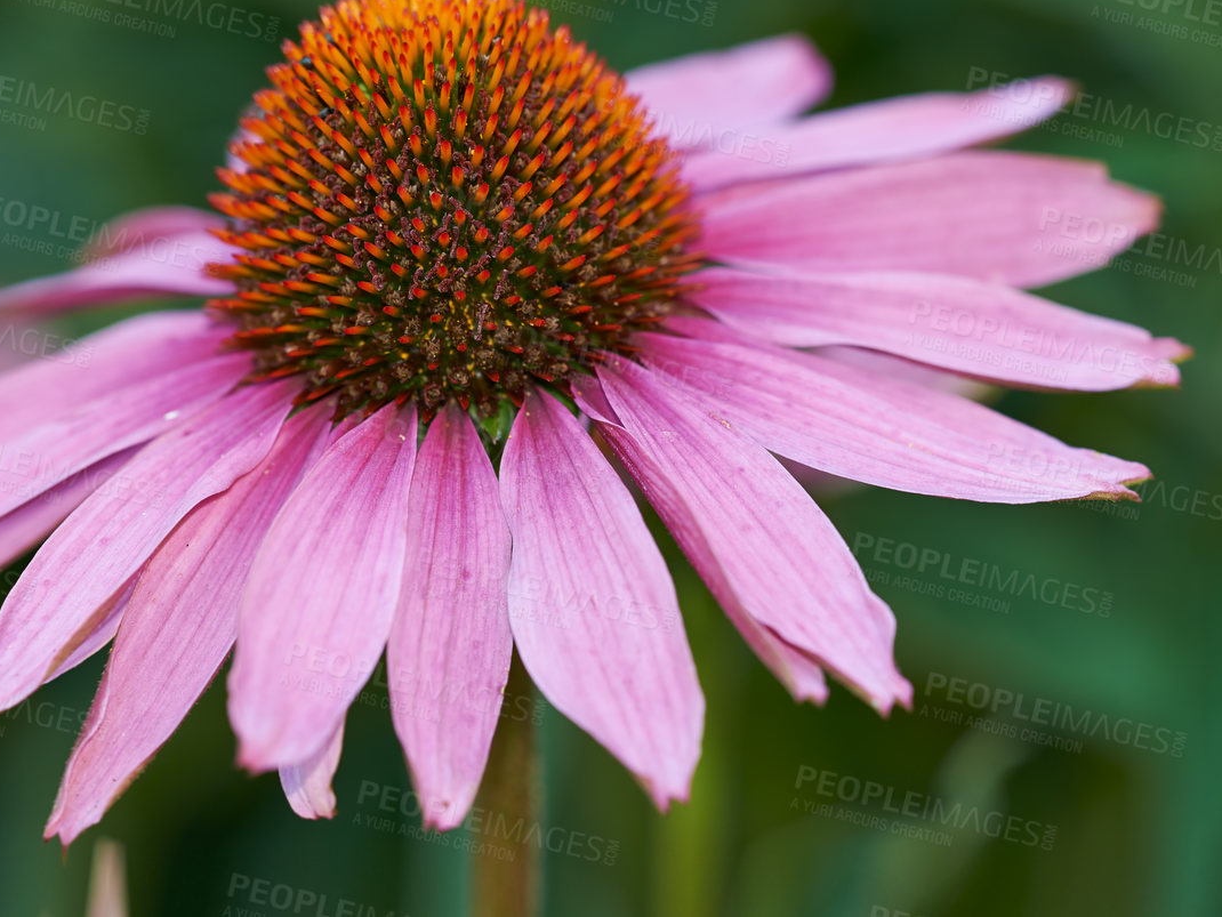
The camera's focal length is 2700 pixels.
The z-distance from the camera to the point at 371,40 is 19.7 cm.
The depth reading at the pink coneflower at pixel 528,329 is 18.4 cm.
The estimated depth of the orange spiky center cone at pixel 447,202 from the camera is 18.9 cm.
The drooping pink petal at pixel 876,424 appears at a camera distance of 17.3 cm.
